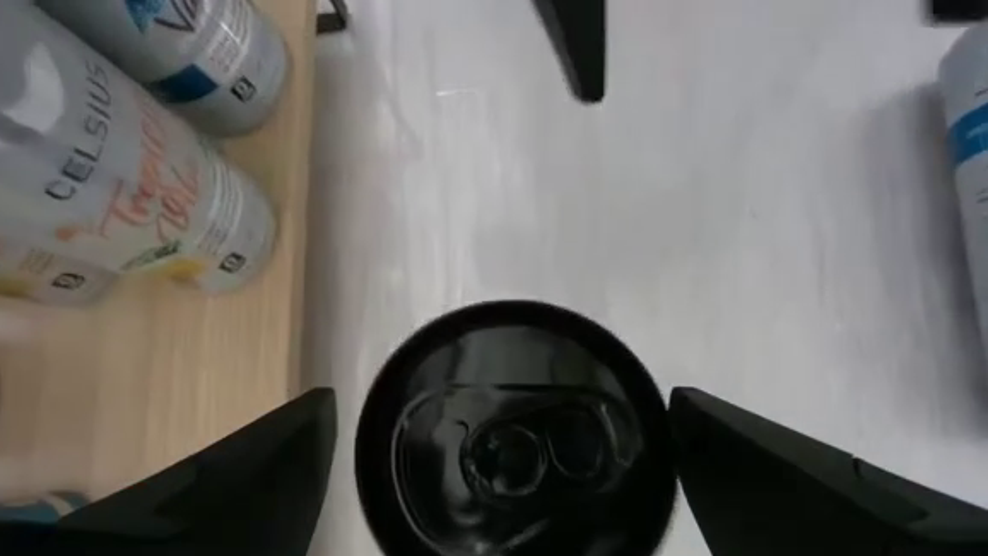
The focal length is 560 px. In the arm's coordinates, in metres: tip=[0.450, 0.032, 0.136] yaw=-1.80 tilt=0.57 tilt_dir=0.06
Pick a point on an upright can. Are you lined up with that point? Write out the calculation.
Upright can: at (513, 455)
Going straight down, the gripper lands at: (497, 409)
Offset right in the picture: about 0.005 m
Offset up in the picture: about -0.008 m
Picture right, in the arm's axes = (cos(yaw), sin(yaw)) = (cos(-1.80), sin(-1.80)) = (-0.227, -0.974)
Picture up, in the arm's axes = (-sin(yaw), cos(yaw)) = (0.974, -0.227)
Move = offset right * picture right + offset up * picture up = 0.005 * (-0.227, -0.974) + (-0.008) * (0.974, -0.227) = (-0.009, -0.003) m
Goal = tip + move = (0.450, 0.032) + (-0.009, -0.003) = (0.441, 0.029) m
Length of the move = sqrt((-0.009)^2 + (-0.003)^2) = 0.009 m
Lined up (within 0.02 m)? 0.009 < 0.02, so yes
